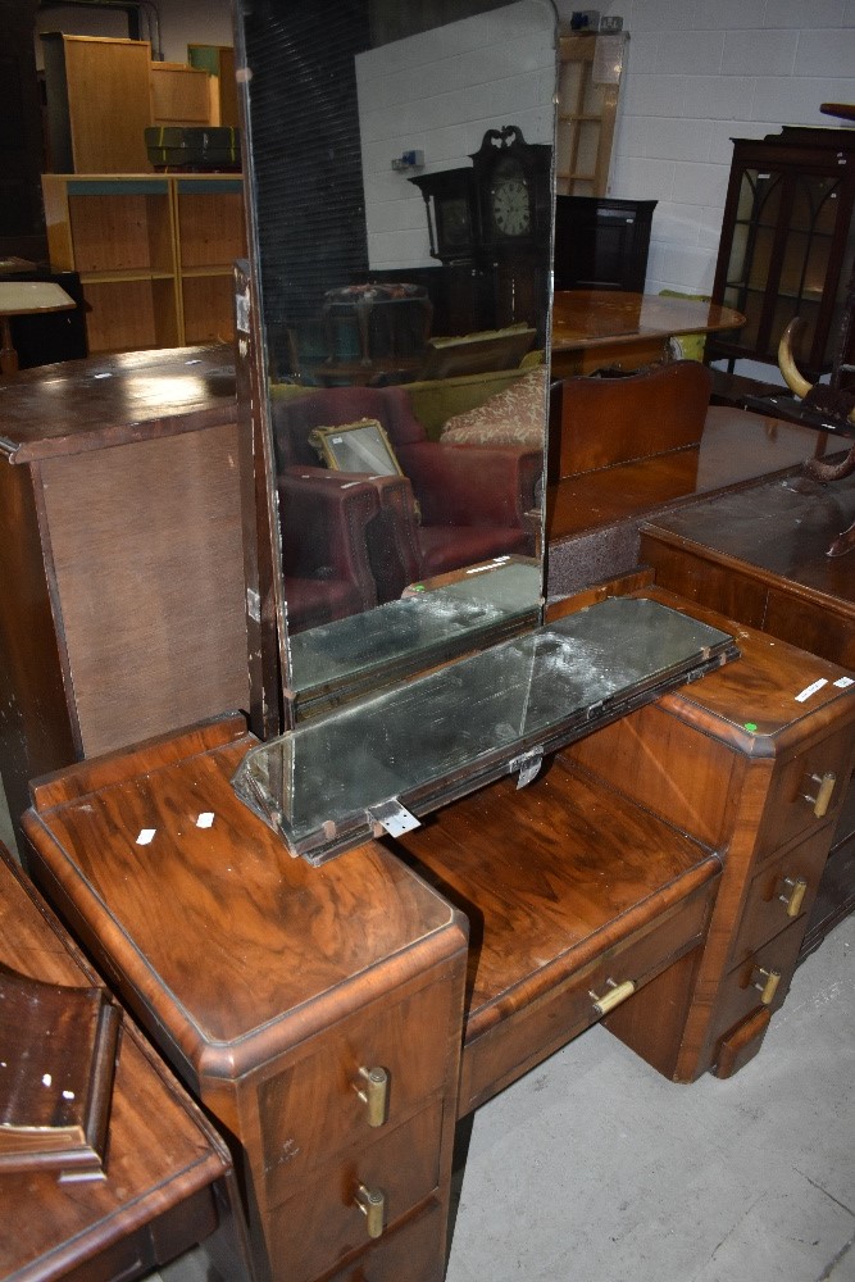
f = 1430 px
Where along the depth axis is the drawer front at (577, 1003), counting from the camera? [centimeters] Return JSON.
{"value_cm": 188.3}
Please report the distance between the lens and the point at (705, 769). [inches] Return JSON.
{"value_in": 76.9}
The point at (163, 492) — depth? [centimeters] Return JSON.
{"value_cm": 182.6}
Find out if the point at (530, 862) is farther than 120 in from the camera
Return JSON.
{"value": false}
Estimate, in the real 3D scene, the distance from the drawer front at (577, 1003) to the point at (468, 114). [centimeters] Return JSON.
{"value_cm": 114.9}
